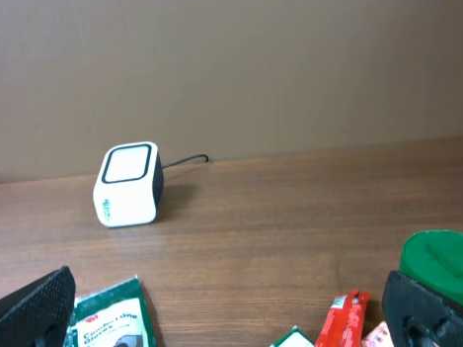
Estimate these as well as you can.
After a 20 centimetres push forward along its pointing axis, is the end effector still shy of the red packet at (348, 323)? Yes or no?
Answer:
No
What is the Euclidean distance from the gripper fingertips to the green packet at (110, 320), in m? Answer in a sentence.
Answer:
The distance separating the green packet at (110, 320) from the fingertips is 0.250 metres.
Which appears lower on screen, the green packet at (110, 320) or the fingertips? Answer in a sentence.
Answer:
In the image, the green packet at (110, 320) appears lower than the fingertips.
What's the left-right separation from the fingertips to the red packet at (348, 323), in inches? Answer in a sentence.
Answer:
Lining my fingers up with the red packet at (348, 323) takes a sideways move of 3.7 inches to the right.
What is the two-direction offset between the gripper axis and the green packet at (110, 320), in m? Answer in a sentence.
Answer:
To center the green packet at (110, 320) on the tool axis, the gripper moves 0.110 metres to the left and 0.178 metres down.
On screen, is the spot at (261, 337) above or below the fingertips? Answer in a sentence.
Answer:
The spot at (261, 337) appears below the fingertips in the photo.
